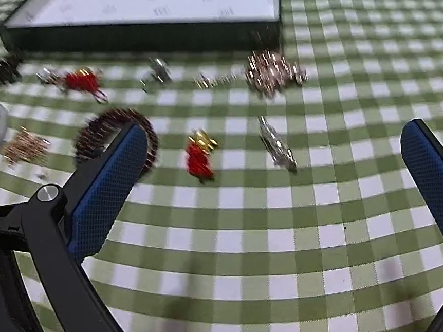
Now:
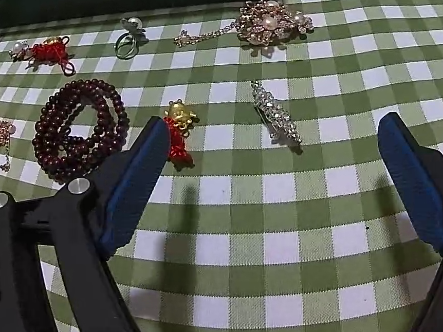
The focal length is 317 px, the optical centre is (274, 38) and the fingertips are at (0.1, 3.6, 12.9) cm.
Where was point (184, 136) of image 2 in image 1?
[207, 157]
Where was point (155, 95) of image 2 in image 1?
[181, 124]
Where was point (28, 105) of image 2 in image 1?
[62, 125]
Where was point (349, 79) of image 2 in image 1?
[334, 119]
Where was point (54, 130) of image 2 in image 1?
[92, 148]
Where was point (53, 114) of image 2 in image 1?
[90, 135]
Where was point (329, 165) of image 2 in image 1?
[317, 181]
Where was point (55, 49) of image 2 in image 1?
[87, 79]
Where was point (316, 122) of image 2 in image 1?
[307, 150]
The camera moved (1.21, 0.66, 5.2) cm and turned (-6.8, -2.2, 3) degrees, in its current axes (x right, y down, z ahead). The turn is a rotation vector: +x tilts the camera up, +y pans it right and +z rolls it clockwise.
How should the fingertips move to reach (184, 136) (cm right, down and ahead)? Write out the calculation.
Same point in image 1: (207, 157)
Lens distortion: noticeable, but triangulation still works here
Corrected for the turn = (207, 157) rotated by (6.8, 2.2, -3) degrees = (227, 118)
Shift in x = 227 - 184 = 43 px
Pixels from centre = 227 - 274 = -47 px
Depth = (focal length * move right - pixels from centre * move ahead) / shift = (317 * 1.21 - (-47) * 5.2) / 43 = (383.57 - (-244.4)) / 43 = 627.97 / 43 = 14.6 cm
Right of the camera ≈ -4.4 cm
Down from the camera ≈ 4.9 cm
Offset = (right, down, depth) - fingertips = (-4.4, 4.9, 14.6) - (0.1, 3.6, 12.9) = (-4.5, 1.3, 1.7) cm
Between the fingers? maybe
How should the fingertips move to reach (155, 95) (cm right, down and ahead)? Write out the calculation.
Same point in image 1: (181, 124)
Lens distortion: small
Corrected for the turn = (181, 124) rotated by (6.8, 2.2, -3) degrees = (200, 88)
Shift in x = 200 - 155 = 45 px
Pixels from centre = 200 - 274 = -74 px
Depth = (focal length * move right - pixels from centre * move ahead) / shift = (317 * 1.21 - (-74) * 5.2) / 45 = (383.57 - (-384.8)) / 45 = 768.37 / 45 = 17.1 cm
Right of the camera ≈ -6.9 cm
Down from the camera ≈ 3.3 cm
Offset = (right, down, depth) - fingertips = (-6.9, 3.3, 17.1) - (0.1, 3.6, 12.9) = (-7.0, -0.3, 4.2) cm
Between the fingers? no
